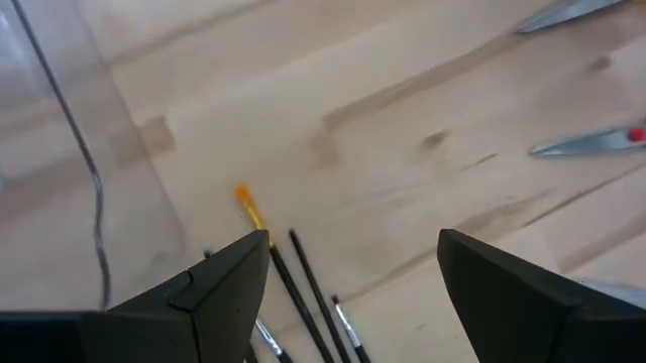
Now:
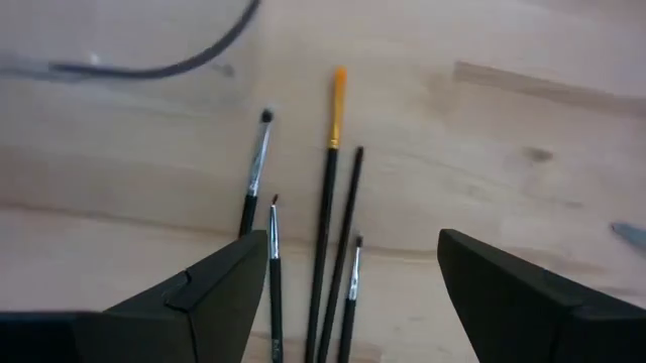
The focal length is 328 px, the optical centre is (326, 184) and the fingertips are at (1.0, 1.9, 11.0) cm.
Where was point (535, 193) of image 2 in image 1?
[448, 171]
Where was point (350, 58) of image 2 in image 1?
[241, 171]
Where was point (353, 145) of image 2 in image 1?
[284, 232]
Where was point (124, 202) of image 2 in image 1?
out of view
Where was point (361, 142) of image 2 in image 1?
[289, 226]
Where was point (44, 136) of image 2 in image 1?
out of view
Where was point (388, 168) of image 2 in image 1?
[320, 231]
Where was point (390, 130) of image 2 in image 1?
[304, 203]
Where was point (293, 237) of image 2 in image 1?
[283, 328]
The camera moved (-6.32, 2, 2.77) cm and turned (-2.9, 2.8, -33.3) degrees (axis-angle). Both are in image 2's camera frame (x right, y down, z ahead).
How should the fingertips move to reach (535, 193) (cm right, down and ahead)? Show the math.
Same point in image 1: (448, 171)
Lens distortion: small
With the camera's turn undone = (448, 171) rotated by (2.9, -2.8, 33.3) degrees = (423, 219)
Shift in x = 423 - 535 = -112 px
Pixels from centre = 423 - 326 = 97 px
Depth = (focal length * move right - pixels from centre * move ahead) / shift = (328 * (-6.32) - 97 * 2.77) / (-112) = (-2072.96 - 268.69) / (-112) = -2341.65 / (-112) = 20.9 cm
Right of the camera ≈ 13.5 cm
Down from the camera ≈ 0.5 cm
Offset = (right, down, depth) - fingertips = (13.5, 0.5, 20.9) - (1.0, 1.9, 11.0) = (12.5, -1.4, 9.9) cm
Between the fingers? no
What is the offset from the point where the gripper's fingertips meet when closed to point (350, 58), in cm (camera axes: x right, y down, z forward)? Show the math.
Same point in image 1: (241, 171)
Lens distortion: small
With the camera's turn undone = (241, 171) rotated by (2.9, -2.8, 33.3) degrees = (250, 105)
Shift in x = 250 - 350 = -100 px
Pixels from centre = 250 - 326 = -76 px
Depth = (focal length * move right - pixels from centre * move ahead) / shift = (328 * (-6.32) - (-76) * 2.77) / (-100) = (-2072.96 - (-210.52)) / (-100) = -1862.44 / (-100) = 18.6 cm
Right of the camera = (x - centre x) * depth / focal length = (350 - 326) * 18.6 / 328 = 1.4 cm
Down from the camera = (y - centre y) * depth / focal length = (58 - 184) * 18.6 / 328 = -7.1 cm
Offset = (right, down, depth) - fingertips = (1.4, -7.1, 18.6) - (1.0, 1.9, 11.0) = (0.4, -9.0, 7.6) cm
Between the fingers? no
